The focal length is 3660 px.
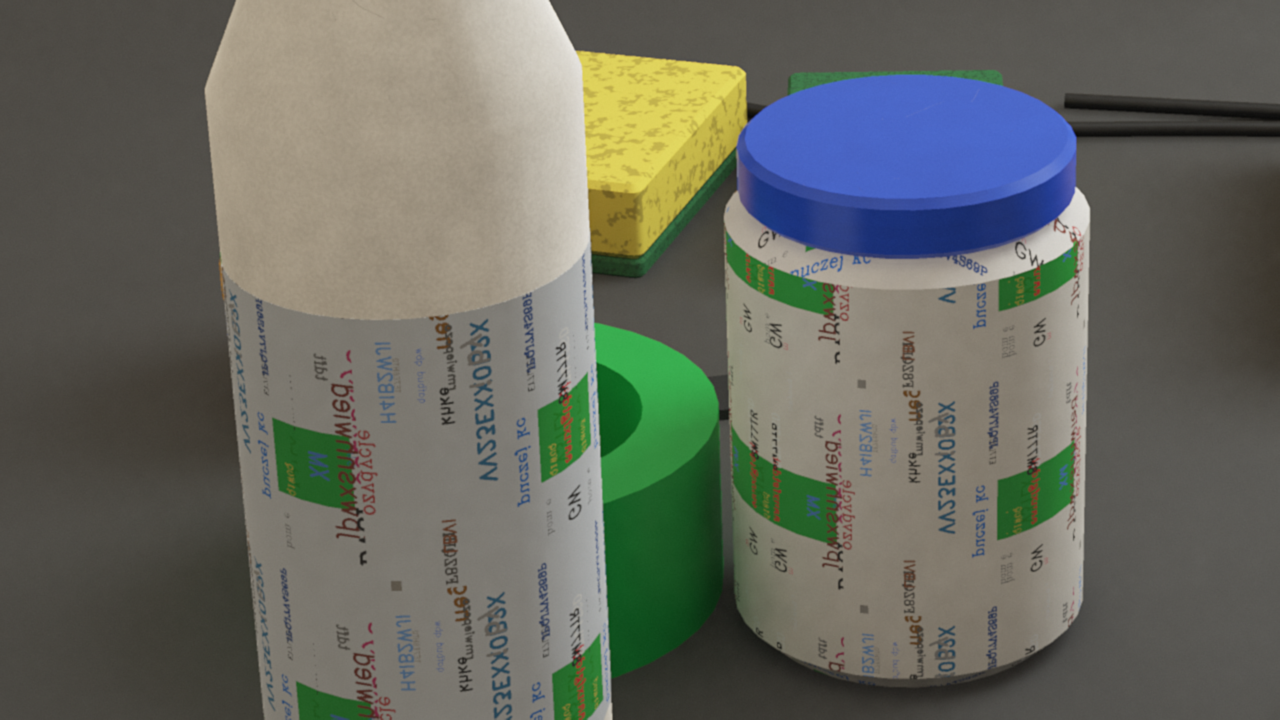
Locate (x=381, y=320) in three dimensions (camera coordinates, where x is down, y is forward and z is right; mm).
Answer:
(-8, 719, -51)

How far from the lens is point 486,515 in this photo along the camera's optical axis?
2.435ft

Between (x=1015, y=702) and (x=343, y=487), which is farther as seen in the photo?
(x=1015, y=702)

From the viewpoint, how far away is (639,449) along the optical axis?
0.89 metres

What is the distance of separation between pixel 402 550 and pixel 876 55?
542 millimetres

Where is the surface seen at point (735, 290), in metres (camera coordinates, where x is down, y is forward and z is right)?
(-0.016, 0.856, 0.022)

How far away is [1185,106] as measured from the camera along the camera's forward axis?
1.19 m

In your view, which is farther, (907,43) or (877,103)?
(907,43)

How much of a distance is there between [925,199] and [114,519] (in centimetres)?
26.3

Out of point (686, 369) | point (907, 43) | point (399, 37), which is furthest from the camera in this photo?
point (907, 43)

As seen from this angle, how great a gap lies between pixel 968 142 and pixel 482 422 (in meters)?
0.17

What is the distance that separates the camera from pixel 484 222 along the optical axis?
2.348 feet

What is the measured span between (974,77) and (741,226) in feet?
1.06

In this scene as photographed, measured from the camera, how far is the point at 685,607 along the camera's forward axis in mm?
896

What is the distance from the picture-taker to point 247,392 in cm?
74.7

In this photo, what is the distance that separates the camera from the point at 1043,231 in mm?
838

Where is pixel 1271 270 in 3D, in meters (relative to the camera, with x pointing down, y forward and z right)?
(-0.026, 1.081, 0.187)

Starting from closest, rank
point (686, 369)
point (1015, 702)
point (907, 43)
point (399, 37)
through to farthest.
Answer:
point (399, 37) → point (1015, 702) → point (686, 369) → point (907, 43)

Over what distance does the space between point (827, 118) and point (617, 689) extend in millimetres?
146

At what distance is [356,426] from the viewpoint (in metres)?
0.73

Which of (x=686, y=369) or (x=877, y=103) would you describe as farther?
(x=686, y=369)

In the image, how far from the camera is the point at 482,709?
2.496ft

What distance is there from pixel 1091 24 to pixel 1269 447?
1.052 feet
